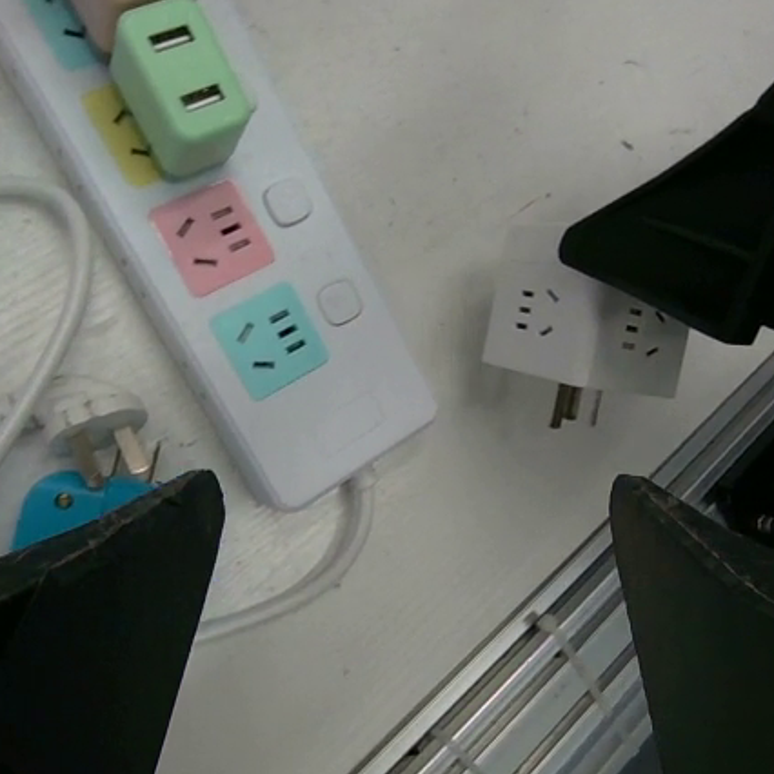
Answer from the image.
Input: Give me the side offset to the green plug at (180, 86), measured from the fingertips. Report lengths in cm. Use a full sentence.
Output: The TCP must translate sideways to align with the green plug at (180, 86), by 7.1 centimetres left.
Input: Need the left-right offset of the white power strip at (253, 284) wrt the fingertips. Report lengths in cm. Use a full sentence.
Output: The left/right displacement of the white power strip at (253, 284) relative to the tool tip is 6.3 centimetres left.
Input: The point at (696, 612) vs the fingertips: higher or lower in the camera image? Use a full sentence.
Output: In the camera image, the point at (696, 612) appears lower than the fingertips.
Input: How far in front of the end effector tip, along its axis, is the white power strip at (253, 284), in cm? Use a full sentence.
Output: Projected onto the approach axis, the distance from the fingertips to the white power strip at (253, 284) comes to 11.9 centimetres.
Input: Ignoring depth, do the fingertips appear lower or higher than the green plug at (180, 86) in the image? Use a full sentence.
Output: In the image, the fingertips appear lower than the green plug at (180, 86).
